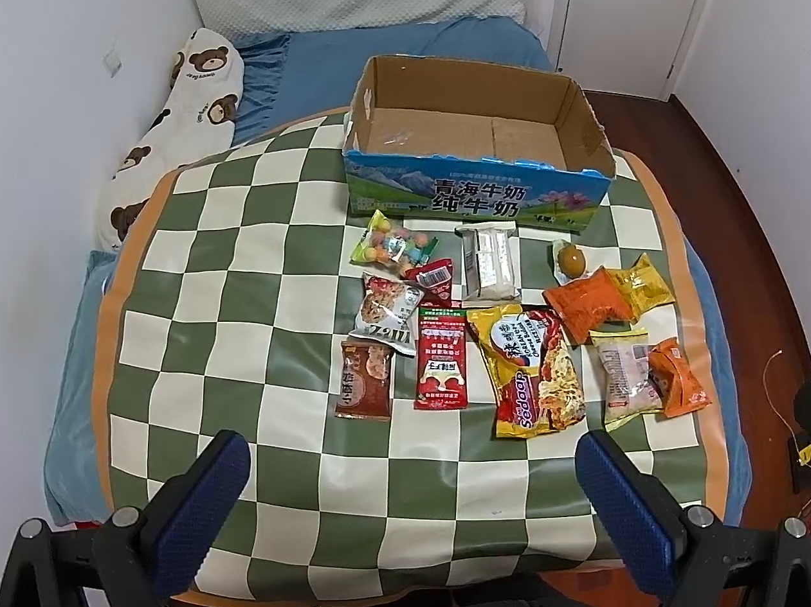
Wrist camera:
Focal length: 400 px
Moving sideways at a steady speed, the yellow noodle packet at (642, 288) would exit the picture quickest by heading which way, right or left?
=> right
In a left-right flipped copy of this picture, which side would the small red packet at (442, 325) be on relative to the yellow noodle packet at (642, 288), right or left?
=> right
